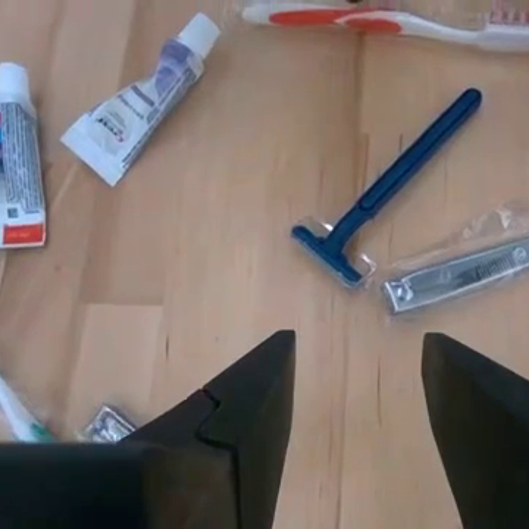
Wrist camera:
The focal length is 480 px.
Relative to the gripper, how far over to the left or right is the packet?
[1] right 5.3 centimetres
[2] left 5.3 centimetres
[1] right 5.3 centimetres
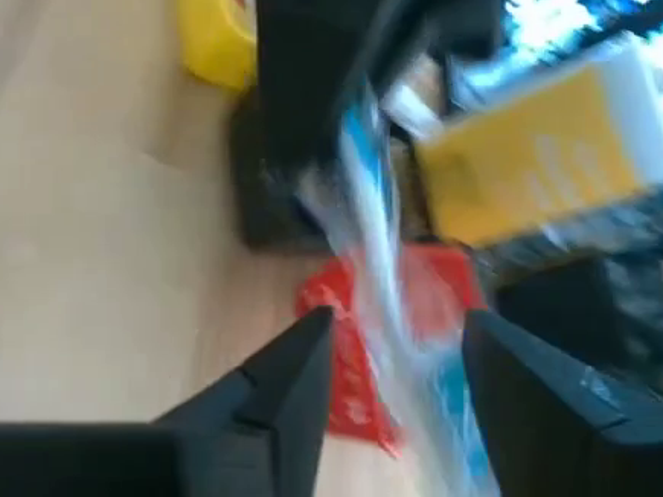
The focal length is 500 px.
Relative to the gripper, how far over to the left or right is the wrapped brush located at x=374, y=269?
Left 0.8 centimetres.
